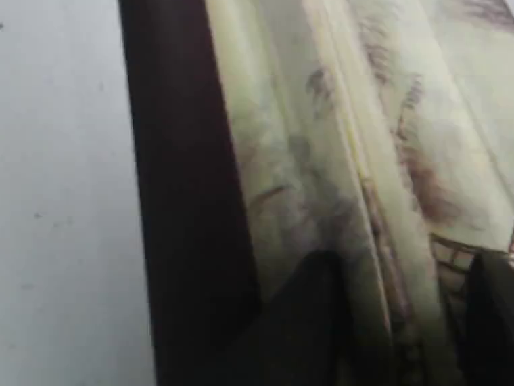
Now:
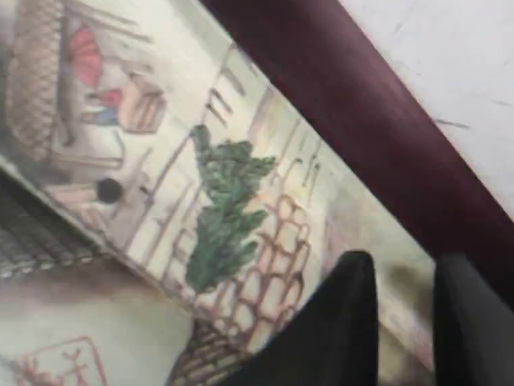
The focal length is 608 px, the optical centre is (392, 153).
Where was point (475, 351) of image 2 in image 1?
on the gripper
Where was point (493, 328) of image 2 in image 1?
on the gripper
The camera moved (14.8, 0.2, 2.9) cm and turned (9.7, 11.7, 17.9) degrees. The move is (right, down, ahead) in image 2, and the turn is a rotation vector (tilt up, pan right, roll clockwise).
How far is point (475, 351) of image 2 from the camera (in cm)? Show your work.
In image 1: it moves with the camera, so can't triangulate
Estimated depth ≈ 8.1 cm
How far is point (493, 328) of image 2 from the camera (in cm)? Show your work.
In image 1: it moves with the camera, so can't triangulate
Estimated depth ≈ 8.7 cm
